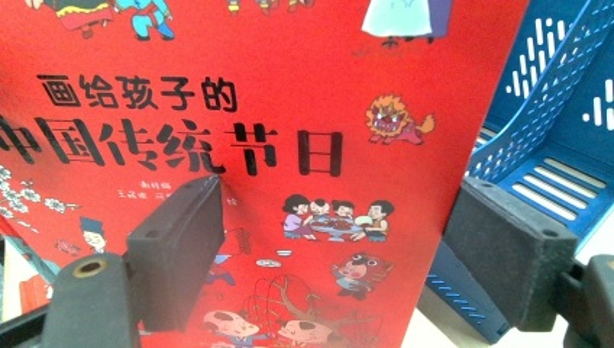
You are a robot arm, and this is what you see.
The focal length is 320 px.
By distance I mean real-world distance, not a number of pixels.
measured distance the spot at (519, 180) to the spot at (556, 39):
6 inches
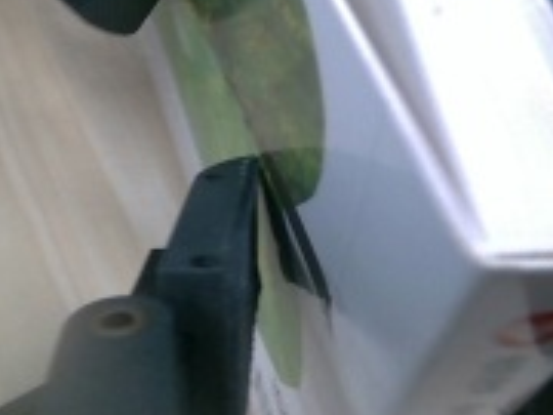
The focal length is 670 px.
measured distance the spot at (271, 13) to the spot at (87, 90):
6 inches
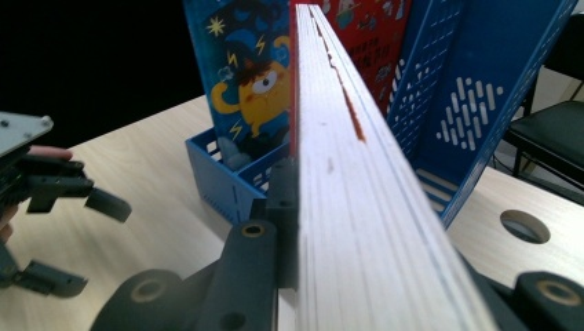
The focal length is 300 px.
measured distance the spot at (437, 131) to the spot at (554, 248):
7 inches
